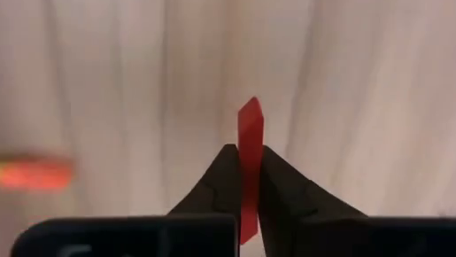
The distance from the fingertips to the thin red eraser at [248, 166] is 2 cm.
